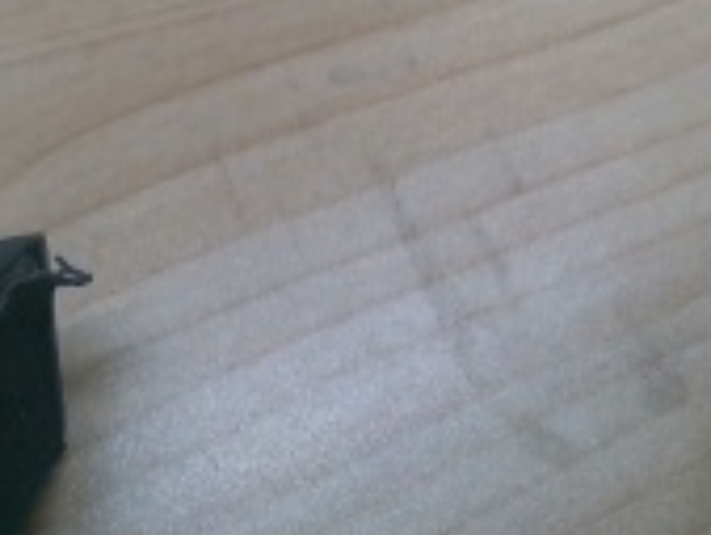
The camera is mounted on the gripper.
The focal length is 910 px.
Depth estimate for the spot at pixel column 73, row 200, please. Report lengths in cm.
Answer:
11.2
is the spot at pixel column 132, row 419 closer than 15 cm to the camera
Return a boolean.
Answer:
True
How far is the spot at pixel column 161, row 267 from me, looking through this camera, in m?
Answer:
0.110
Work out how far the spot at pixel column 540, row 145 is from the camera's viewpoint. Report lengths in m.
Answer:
0.121
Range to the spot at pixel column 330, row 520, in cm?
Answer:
10.0
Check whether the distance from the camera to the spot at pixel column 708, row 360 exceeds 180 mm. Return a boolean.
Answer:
False
